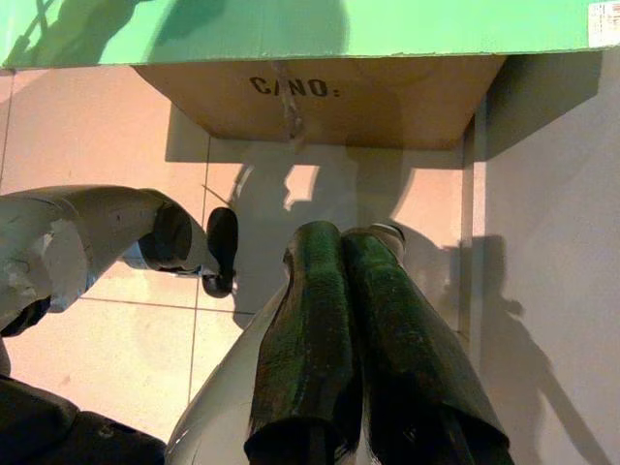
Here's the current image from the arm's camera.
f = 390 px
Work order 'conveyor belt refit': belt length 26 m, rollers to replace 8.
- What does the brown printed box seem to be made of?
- It looks like cardboard.
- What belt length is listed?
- The listed belt length is 26 m.
- In terms of distance to the camera, which is greater: the cardboard box at (329, 103) or point (187, 57)?
- The cardboard box at (329, 103)
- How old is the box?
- Can't tell from the photo.
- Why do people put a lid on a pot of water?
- A lid traps heat, so the water boils faster.
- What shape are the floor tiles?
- Rectangular, with straight edges.
